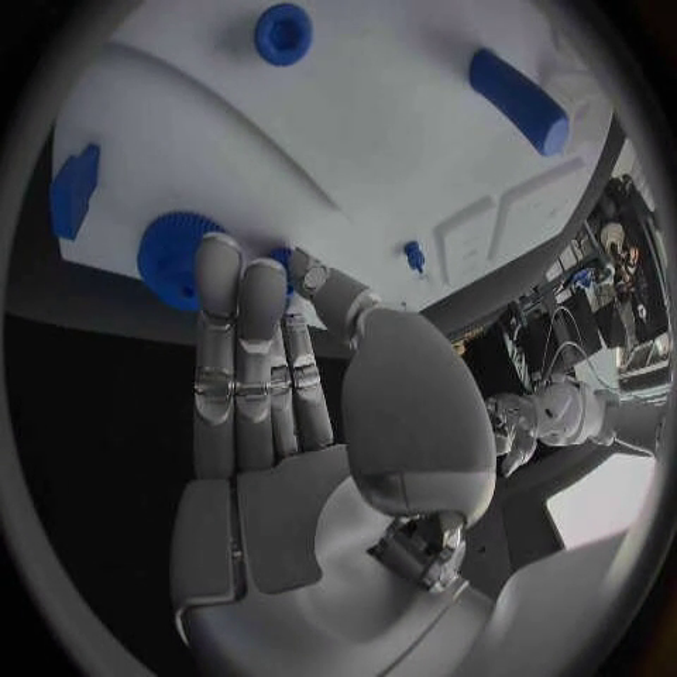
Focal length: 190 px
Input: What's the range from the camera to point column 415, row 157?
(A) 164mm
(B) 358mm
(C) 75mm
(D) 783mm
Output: (C) 75mm
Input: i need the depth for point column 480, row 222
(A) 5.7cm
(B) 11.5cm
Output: (B) 11.5cm
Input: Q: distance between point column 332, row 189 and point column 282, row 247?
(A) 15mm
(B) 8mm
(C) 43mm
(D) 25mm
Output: (C) 43mm
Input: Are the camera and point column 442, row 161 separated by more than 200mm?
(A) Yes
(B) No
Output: (B) No
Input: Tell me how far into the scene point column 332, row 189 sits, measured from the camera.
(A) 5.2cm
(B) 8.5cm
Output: (B) 8.5cm
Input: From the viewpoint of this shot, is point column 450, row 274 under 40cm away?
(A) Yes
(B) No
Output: (A) Yes
